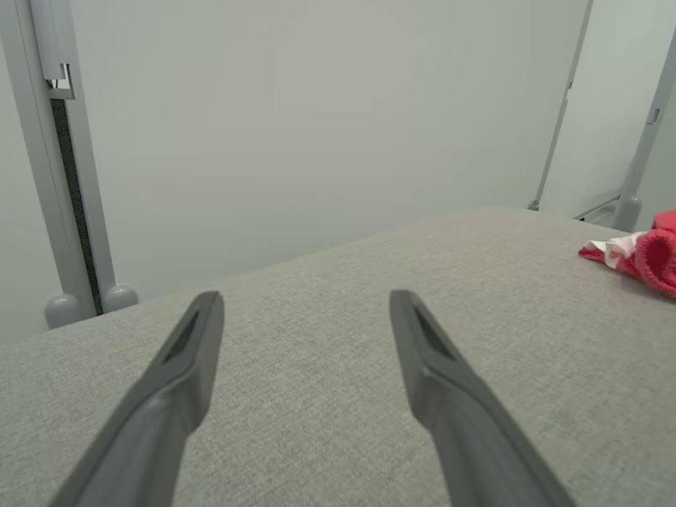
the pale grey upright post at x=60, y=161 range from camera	0.461 m.
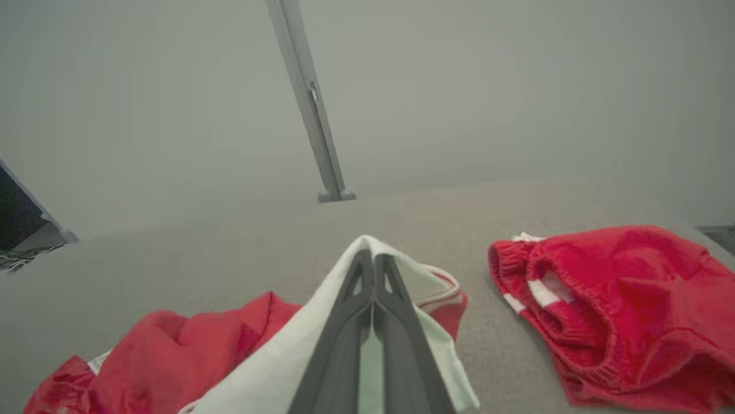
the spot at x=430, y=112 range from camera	0.610 m.
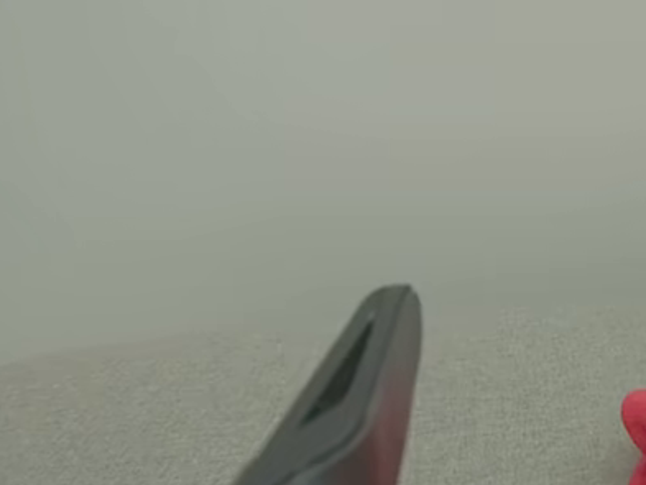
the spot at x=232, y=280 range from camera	0.862 m.
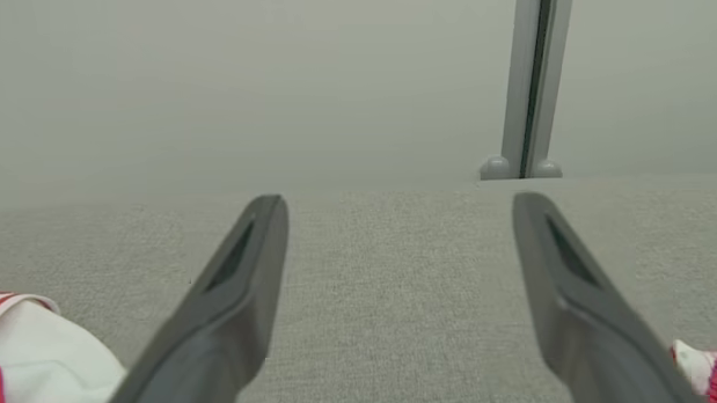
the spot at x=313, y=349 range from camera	0.282 m.
